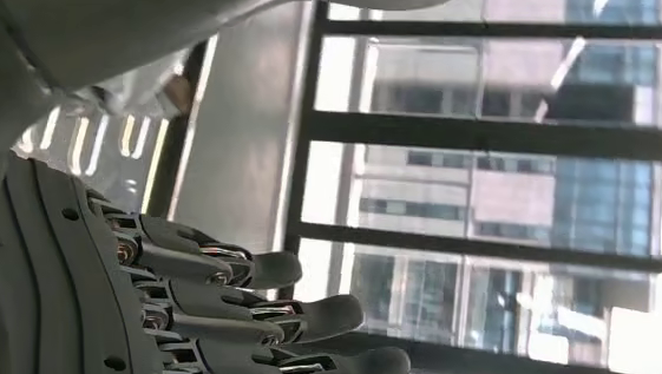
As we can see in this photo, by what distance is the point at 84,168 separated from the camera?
321 mm

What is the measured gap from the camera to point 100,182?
0.334 meters

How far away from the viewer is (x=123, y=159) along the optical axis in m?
0.353

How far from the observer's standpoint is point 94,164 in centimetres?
32.9

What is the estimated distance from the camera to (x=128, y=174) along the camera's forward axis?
358 mm

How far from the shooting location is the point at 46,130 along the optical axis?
294 mm
